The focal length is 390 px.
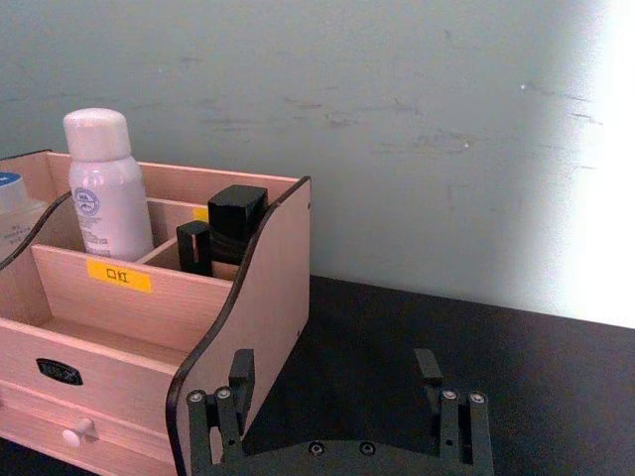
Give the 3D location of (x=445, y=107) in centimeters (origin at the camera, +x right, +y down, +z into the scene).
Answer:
(11.7, -11.7, 34.7)

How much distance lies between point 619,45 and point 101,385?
0.422m

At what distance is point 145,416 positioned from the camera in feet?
0.667

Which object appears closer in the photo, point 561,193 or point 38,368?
point 38,368

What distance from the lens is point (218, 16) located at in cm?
37.0

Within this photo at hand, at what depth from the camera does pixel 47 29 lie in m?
0.426

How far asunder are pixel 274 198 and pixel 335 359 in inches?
5.50

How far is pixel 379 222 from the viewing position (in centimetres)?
41.0

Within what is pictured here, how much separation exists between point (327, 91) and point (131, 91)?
224mm

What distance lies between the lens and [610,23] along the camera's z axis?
0.292 m

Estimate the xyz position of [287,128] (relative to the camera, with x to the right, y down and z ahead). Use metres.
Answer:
(-0.028, -0.112, 0.396)

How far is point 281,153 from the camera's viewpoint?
40.9cm

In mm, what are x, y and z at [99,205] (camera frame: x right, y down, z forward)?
(-136, -21, 246)

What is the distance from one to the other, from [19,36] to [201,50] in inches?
9.14

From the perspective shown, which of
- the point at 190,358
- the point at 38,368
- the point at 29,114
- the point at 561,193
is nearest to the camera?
the point at 190,358

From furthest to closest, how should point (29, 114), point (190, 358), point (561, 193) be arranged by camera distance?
point (29, 114) > point (561, 193) > point (190, 358)

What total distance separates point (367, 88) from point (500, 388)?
27.6cm

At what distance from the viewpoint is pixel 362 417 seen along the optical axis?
26.6 centimetres

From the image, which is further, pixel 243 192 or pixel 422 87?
pixel 422 87

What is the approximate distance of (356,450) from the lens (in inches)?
3.97

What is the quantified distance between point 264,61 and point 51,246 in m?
0.246

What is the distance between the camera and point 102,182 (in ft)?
0.795

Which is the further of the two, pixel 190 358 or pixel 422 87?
pixel 422 87
